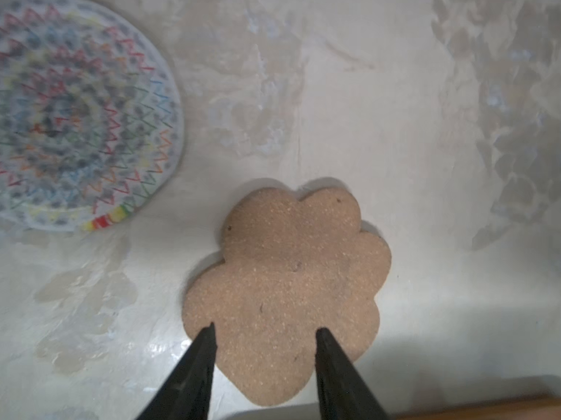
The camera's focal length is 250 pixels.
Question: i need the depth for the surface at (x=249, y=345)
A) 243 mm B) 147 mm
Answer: B

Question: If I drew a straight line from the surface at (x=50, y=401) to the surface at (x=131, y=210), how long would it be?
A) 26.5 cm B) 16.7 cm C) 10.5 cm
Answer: C

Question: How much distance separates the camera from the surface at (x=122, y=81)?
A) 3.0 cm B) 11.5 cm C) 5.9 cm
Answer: B

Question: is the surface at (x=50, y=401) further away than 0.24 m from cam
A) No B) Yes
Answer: A

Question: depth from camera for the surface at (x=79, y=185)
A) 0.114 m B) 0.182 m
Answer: A

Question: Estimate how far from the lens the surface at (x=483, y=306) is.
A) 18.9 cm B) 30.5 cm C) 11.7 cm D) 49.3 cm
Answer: A

